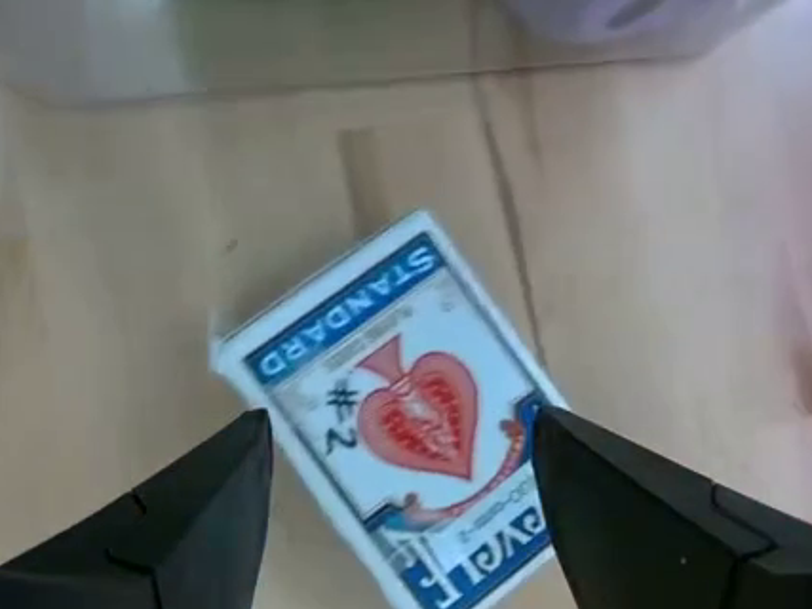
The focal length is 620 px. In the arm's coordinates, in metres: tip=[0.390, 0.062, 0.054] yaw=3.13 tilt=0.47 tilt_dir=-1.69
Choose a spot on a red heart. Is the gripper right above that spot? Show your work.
Red heart: at (421, 412)
Where the gripper would land: (385, 429)
Offset right in the image ~ 0.010 m
Offset up in the image ~ 0.005 m
Image right, in the arm's axes = (cos(yaw), sin(yaw)) = (cos(3.13), sin(3.13)) = (-1.000, 0.012)
Image up, in the arm's axes = (-sin(yaw), cos(yaw)) = (-0.012, -1.000)
Move = offset right * image right + offset up * image up = 0.010 * (-1.000, 0.012) + 0.005 * (-0.012, -1.000) = (-0.010, -0.005) m
New position = tip + move = (0.390, 0.062) + (-0.010, -0.005) = (0.380, 0.057) m
Distance to move = sqrt((-0.010)**2 + (-0.005)**2) = 0.011 m
Lined up (within 0.02 m)? 0.011 < 0.02, so yes
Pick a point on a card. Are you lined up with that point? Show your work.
Card: at (390, 372)
Where the gripper would land: (385, 429)
Offset right in the image ~ 0.002 m
Offset up in the image ~ 0.015 m
Image right, in the arm's axes = (cos(yaw), sin(yaw)) = (cos(3.13), sin(3.13)) = (-1.000, 0.012)
Image up, in the arm's axes = (-sin(yaw), cos(yaw)) = (-0.012, -1.000)
Move = offset right * image right + offset up * image up = 0.002 * (-1.000, 0.012) + 0.015 * (-0.012, -1.000) = (-0.002, -0.015) m
New position = tip + move = (0.390, 0.062) + (-0.002, -0.015) = (0.388, 0.047) m
Distance to move = sqrt((-0.002)**2 + (-0.015)**2) = 0.015 m
Lined up (within 0.02 m)? 0.015 < 0.02, so yes
